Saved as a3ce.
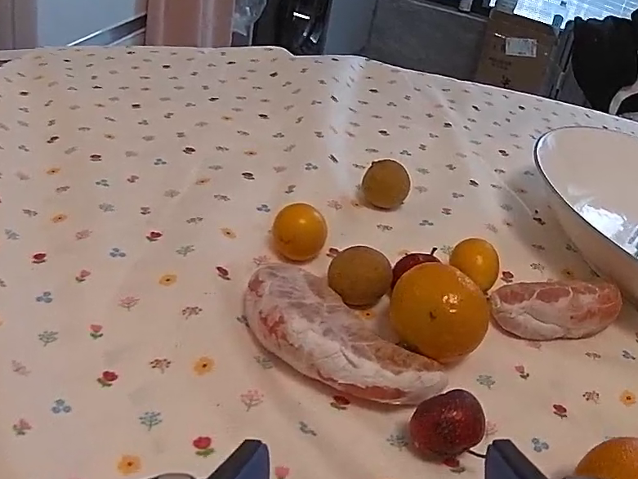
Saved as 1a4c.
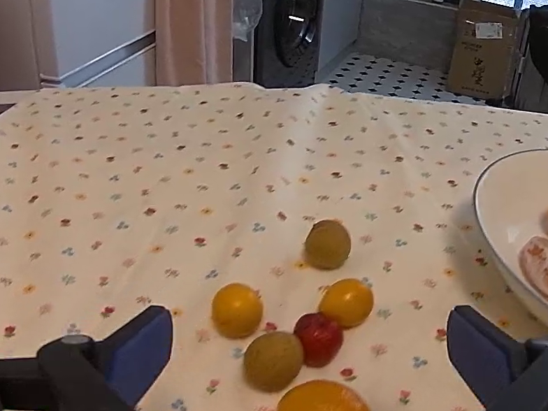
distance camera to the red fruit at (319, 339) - 22.9 cm
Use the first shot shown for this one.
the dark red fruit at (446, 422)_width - 2.7 cm
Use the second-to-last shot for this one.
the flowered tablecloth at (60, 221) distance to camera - 26.0 cm
